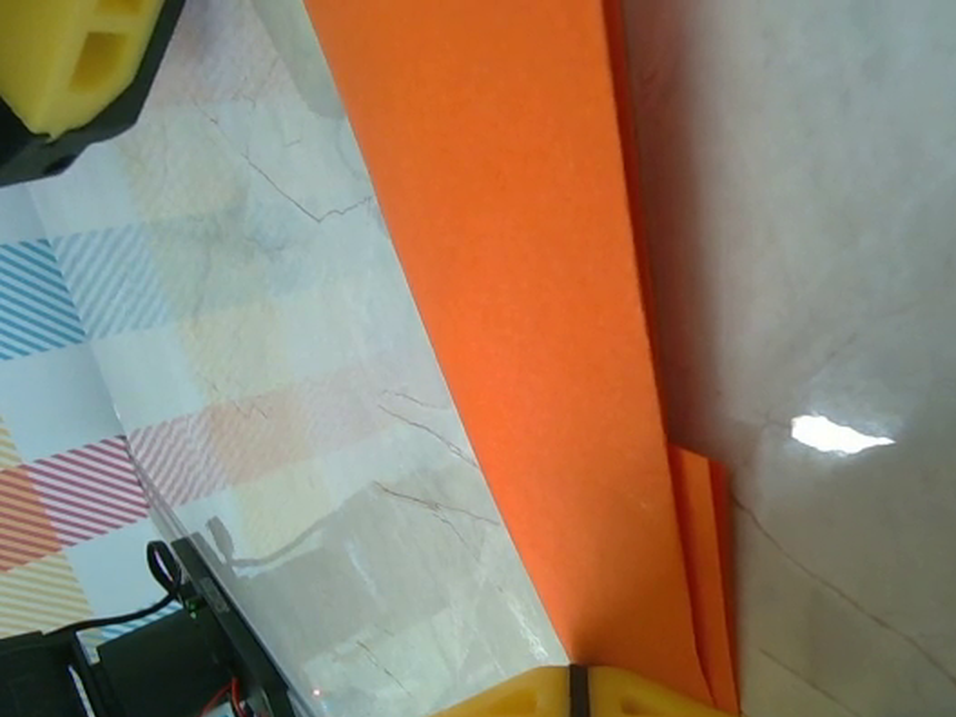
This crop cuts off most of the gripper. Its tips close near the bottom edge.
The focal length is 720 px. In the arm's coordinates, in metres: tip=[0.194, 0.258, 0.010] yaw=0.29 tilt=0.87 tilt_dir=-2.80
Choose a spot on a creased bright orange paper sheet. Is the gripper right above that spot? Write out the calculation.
Creased bright orange paper sheet: pixel (481, 104)
Going straight down, the gripper lands at: (605, 691)
Offset right in the picture ~ -0.010 m
Offset up in the picture ~ 0.071 m
Picture right, in the arm's axes = (cos(yaw), sin(yaw)) = (cos(0.29), sin(0.29)) = (0.958, 0.286)
Picture up, in the arm's axes = (-sin(yaw), cos(yaw)) = (-0.286, 0.958)
Move = offset right * picture right + offset up * picture up = -0.010 * (0.958, 0.286) + 0.071 * (-0.286, 0.958) = (-0.030, 0.065) m
Target = tip + move = (0.194, 0.258) + (-0.030, 0.065) = (0.164, 0.323) m
Length of the move = sqrt((-0.030)**2 + 0.065**2) = 0.072 m
Lined up (within 0.02 m)? 0.072 >= 0.02, so no
